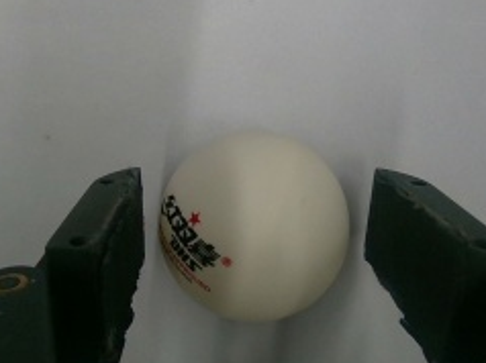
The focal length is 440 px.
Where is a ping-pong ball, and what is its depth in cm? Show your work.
Location: (252, 225)
Endpoints: (254, 131), (254, 321)
Apparent size = 321 - 131 = 190 px
Actual size ≈ 3.2 cm
Depth = focal length * actual size / apparent size = 440 * 3.2 / 190 = 7.4 cm
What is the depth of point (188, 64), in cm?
11.1
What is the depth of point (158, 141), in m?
0.114
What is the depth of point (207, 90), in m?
0.112
